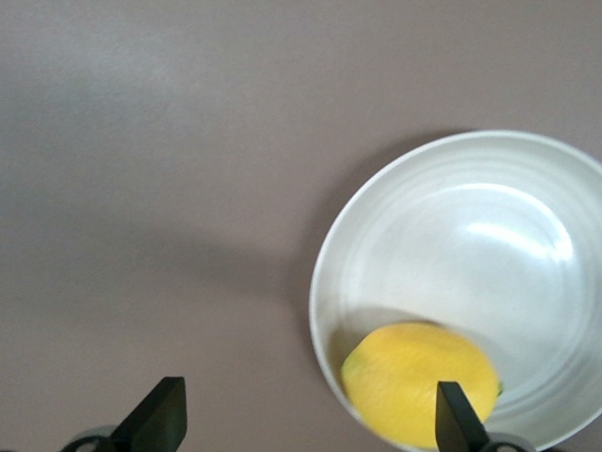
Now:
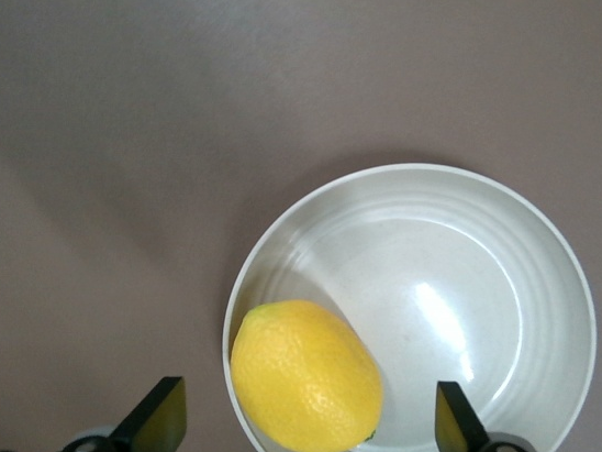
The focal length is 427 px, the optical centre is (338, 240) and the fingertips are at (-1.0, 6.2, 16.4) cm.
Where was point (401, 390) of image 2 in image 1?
[501, 335]
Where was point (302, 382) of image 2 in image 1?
[416, 397]
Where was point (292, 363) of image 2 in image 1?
[399, 388]
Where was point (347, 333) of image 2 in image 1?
[424, 332]
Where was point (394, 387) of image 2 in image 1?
[494, 337]
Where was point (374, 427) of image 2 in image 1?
[496, 385]
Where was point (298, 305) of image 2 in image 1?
[373, 339]
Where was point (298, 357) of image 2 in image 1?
[400, 381]
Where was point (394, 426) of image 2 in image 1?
[515, 364]
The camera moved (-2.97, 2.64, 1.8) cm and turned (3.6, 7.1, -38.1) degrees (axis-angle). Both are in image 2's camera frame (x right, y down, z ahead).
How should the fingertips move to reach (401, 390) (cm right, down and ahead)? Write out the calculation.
In image 1: (501, 335)
Lens distortion: small
With the camera's turn undone = (501, 335) rotated by (-3.6, -7.1, 38.1) degrees = (349, 422)
Shift in x = 349 - 401 = -52 px
Pixels from centre = 349 - 338 = 11 px
Depth = (focal length * move right - pixels from centre * move ahead) / shift = (427 * (-2.97) - 11 * 1.8) / (-52) = (-1268.19 - 19.8) / (-52) = -1287.99 / (-52) = 24.8 cm
Right of the camera = (x - centre x) * depth / focal length = (401 - 338) * 24.8 / 427 = 3.7 cm
Down from the camera = (y - centre y) * depth / focal length = (390 - 240) * 24.8 / 427 = 8.7 cm
From the fingertips = (right, down, depth) - fingertips = (3.7, 8.7, 24.8) - (-1.0, 6.2, 16.4) = (4.7, 2.5, 8.4) cm
Between the fingers? no
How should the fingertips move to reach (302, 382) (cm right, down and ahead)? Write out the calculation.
In image 1: (416, 397)
Lens distortion: small
With the camera's turn undone = (416, 397) rotated by (-3.6, -7.1, 38.1) degrees = (243, 425)
Shift in x = 243 - 302 = -59 px
Pixels from centre = 243 - 338 = -95 px
Depth = (focal length * move right - pixels from centre * move ahead) / shift = (427 * (-2.97) - (-95) * 1.8) / (-59) = (-1268.19 - (-171)) / (-59) = -1097.19 / (-59) = 18.6 cm
Right of the camera = (x - centre x) * depth / focal length = (302 - 338) * 18.6 / 427 = -1.6 cm
Down from the camera = (y - centre y) * depth / focal length = (382 - 240) * 18.6 / 427 = 6.2 cm
From the fingertips = (right, down, depth) - fingertips = (-1.6, 6.2, 18.6) - (-1.0, 6.2, 16.4) = (-0.6, 0.0, 2.2) cm
Between the fingers? no
